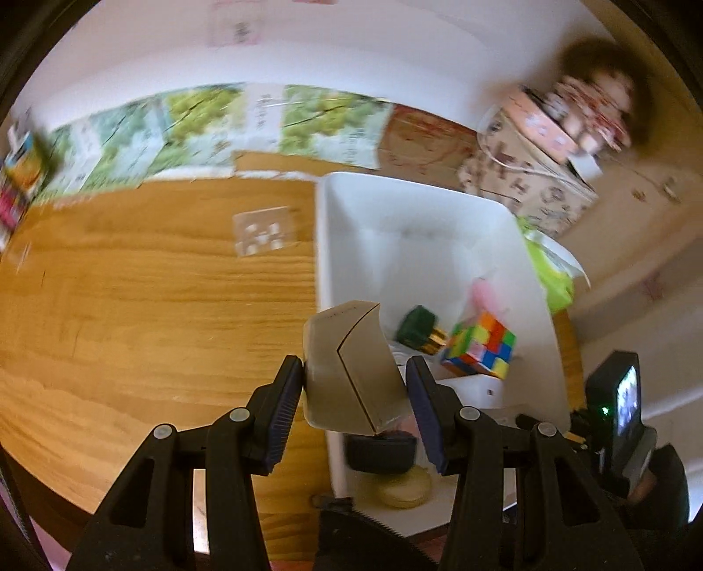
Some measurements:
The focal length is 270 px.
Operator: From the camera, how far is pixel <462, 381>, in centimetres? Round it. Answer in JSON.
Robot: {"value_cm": 22}
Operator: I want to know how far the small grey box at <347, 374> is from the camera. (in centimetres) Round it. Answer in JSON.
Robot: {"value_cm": 11}
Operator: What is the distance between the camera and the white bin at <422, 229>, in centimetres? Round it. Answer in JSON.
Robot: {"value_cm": 32}
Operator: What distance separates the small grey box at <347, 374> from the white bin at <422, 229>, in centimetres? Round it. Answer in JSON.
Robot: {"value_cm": 26}
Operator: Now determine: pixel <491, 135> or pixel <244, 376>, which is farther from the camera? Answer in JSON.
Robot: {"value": "pixel <491, 135>"}
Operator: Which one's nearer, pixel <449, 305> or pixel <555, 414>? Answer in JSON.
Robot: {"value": "pixel <555, 414>"}
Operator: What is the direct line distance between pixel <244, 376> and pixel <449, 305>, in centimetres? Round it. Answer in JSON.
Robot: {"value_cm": 24}
